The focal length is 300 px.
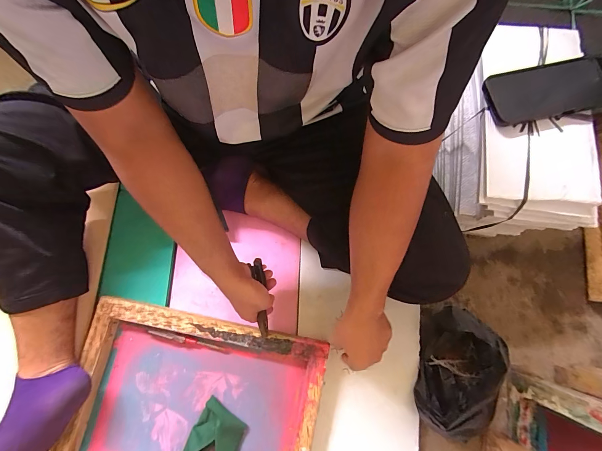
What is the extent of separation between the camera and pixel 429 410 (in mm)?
508

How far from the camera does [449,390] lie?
53.4 cm

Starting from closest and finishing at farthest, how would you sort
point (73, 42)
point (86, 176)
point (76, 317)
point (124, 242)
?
point (73, 42) → point (86, 176) → point (76, 317) → point (124, 242)

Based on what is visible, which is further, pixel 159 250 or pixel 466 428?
pixel 159 250

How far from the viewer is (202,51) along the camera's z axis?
1.034ft

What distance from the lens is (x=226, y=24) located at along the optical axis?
28.3 centimetres

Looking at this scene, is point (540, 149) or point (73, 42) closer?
point (73, 42)

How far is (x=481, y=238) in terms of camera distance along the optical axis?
2.036ft

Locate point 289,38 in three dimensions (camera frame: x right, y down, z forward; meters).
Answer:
(-0.012, -0.189, 0.298)

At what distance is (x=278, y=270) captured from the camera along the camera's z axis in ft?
2.03

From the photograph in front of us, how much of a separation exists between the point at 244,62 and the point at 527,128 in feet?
1.30

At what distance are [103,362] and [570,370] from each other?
0.88 metres

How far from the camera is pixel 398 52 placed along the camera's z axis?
274 millimetres

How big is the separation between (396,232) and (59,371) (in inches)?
24.67

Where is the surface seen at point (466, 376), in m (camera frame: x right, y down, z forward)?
(0.303, 0.277, 0.541)

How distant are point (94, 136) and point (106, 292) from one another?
0.40 meters

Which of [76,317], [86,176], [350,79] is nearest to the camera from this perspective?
[350,79]

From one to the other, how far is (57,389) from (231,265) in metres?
0.40

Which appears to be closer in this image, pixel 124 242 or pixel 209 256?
pixel 209 256

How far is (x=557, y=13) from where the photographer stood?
508mm

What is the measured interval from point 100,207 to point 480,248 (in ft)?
2.63

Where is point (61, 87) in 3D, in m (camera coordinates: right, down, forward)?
(-0.235, -0.136, 0.290)

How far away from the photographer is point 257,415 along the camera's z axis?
565 mm
